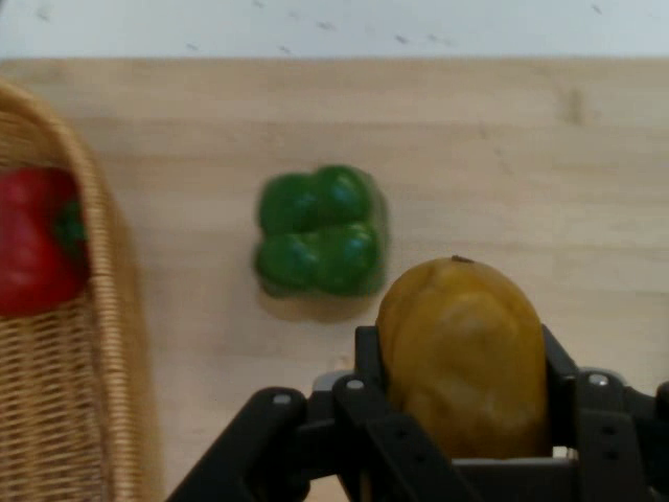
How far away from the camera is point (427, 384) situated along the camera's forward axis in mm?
146

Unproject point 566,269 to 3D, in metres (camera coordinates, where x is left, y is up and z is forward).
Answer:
(-0.123, -0.010, 0.340)

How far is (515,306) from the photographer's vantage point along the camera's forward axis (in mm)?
155

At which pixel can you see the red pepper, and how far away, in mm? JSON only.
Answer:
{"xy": [37, 256], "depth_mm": 309}

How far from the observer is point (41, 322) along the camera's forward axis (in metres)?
0.357

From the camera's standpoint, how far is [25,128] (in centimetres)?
35.5

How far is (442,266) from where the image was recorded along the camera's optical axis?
166 mm

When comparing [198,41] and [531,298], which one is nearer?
[531,298]

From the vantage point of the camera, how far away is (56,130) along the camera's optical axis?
1.059 ft

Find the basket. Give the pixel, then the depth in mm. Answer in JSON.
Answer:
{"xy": [109, 346], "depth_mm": 281}

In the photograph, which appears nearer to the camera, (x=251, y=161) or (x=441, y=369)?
(x=441, y=369)

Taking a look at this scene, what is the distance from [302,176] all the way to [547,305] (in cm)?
14.7

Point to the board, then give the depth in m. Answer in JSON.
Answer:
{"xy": [523, 157], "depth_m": 0.364}

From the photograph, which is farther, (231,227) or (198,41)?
(198,41)

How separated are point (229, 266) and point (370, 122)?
0.123m

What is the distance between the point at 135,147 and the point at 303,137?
0.363ft

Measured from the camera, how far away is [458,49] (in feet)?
1.338

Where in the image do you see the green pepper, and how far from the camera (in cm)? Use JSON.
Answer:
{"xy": [319, 230], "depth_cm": 29.3}

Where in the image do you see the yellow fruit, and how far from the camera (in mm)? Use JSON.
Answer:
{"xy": [464, 355], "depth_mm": 145}

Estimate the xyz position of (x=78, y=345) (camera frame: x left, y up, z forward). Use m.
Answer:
(0.140, -0.052, 0.348)

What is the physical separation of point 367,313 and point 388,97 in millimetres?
137

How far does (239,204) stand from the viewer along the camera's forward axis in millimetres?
385
